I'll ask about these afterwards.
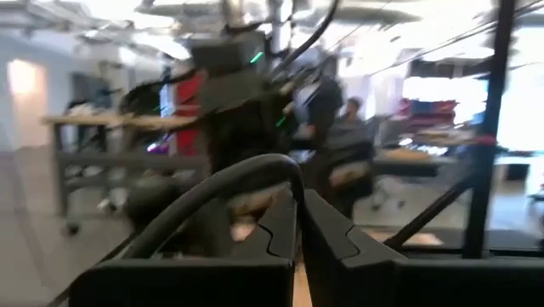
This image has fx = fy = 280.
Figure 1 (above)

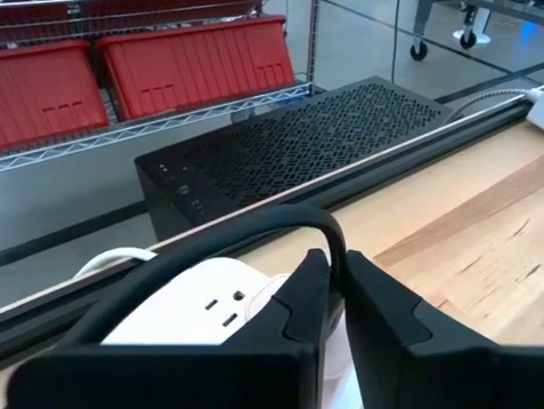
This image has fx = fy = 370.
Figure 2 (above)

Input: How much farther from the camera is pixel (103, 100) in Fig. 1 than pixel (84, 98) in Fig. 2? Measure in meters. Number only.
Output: 2.68
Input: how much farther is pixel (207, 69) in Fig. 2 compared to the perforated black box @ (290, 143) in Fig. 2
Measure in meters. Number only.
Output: 0.53
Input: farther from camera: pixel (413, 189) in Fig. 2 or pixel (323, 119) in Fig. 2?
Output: pixel (323, 119) in Fig. 2
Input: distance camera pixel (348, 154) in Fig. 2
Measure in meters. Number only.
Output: 0.54
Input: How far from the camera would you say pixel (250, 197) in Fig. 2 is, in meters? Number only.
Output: 0.48
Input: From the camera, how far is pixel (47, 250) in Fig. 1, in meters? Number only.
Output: 1.93
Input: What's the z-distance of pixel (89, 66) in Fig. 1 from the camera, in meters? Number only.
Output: 3.87
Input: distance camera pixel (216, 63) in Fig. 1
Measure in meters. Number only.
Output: 0.22
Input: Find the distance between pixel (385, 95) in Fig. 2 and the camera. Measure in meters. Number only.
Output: 0.66
